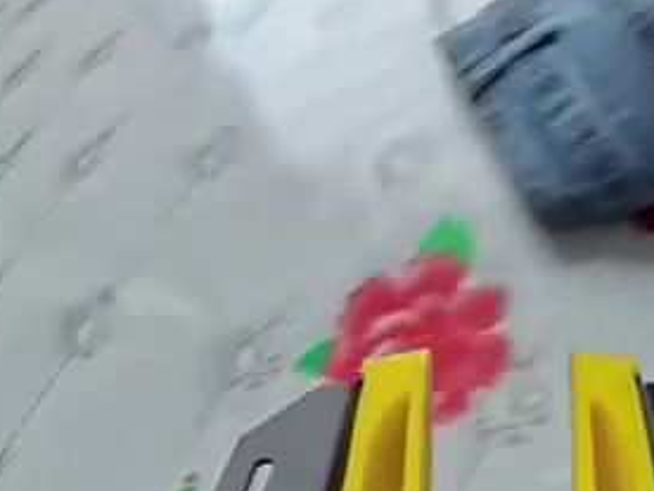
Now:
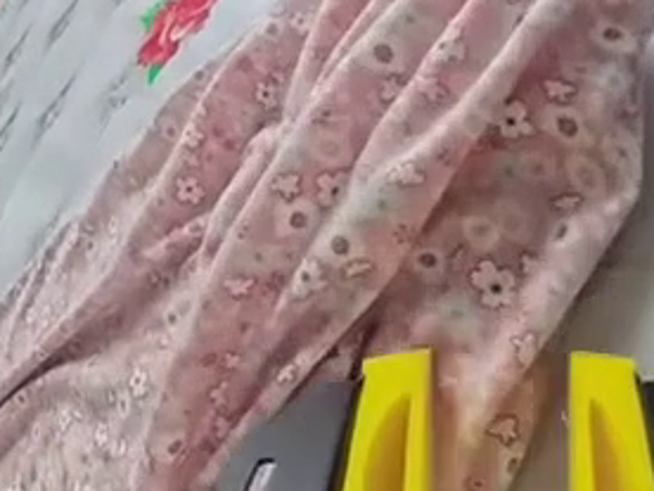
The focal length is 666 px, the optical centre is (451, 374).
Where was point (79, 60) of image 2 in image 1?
out of view
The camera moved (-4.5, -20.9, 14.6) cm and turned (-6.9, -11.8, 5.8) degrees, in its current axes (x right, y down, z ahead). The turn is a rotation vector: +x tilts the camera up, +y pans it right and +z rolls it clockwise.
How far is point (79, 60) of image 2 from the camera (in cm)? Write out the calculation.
Match in image 1: out of view, so can't triangulate
Estimated depth ≈ 41.5 cm
